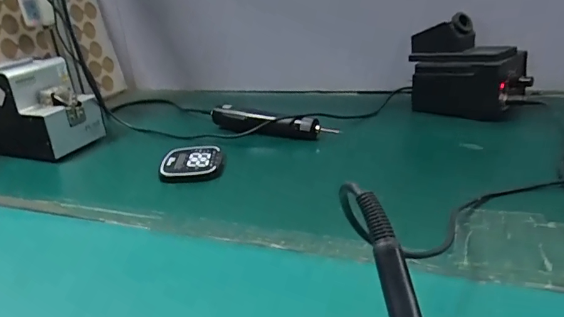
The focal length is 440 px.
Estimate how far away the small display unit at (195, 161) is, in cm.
64.2
